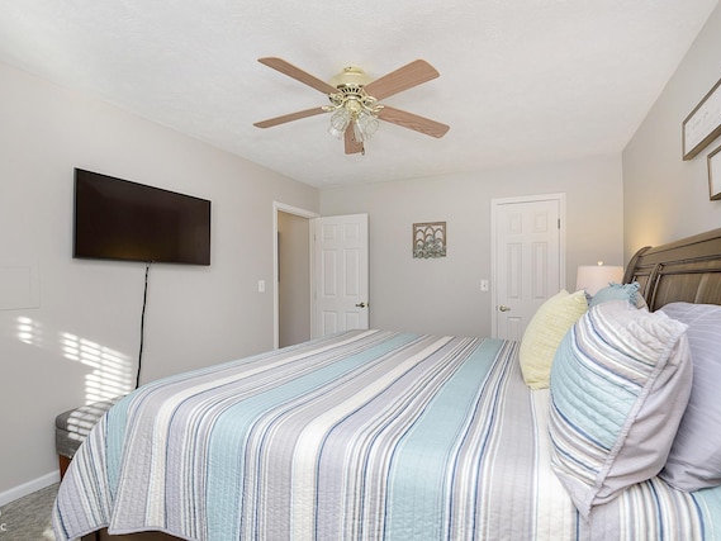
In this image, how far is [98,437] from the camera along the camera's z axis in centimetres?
133

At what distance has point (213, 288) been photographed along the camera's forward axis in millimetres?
3259

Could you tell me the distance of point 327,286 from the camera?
463cm

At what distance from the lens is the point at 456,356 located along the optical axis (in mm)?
2088

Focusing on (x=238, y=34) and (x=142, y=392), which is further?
(x=238, y=34)

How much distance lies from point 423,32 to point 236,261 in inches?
100

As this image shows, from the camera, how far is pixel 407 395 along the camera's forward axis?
1382 mm

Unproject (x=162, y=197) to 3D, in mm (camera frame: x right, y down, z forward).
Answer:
(-1505, -559, 2734)

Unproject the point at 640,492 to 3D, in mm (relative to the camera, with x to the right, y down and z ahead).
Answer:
(607, 481, 801)

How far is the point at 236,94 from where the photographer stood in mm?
2320

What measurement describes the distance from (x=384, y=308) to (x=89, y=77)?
340cm

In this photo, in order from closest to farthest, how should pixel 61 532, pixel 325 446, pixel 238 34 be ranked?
1. pixel 325 446
2. pixel 61 532
3. pixel 238 34

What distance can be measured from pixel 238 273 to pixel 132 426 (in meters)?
2.37

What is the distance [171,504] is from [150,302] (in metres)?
1.91

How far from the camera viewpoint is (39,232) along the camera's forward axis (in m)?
2.08

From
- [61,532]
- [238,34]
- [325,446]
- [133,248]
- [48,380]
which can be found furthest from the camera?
[133,248]

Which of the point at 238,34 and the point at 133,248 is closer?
the point at 238,34

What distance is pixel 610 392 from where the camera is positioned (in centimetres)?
80

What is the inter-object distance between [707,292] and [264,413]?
5.59 feet

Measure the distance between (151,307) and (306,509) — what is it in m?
2.30

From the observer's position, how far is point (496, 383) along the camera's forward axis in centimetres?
156

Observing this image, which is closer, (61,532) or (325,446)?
(325,446)

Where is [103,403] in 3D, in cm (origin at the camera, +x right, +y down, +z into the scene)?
(-154, 79, 214)
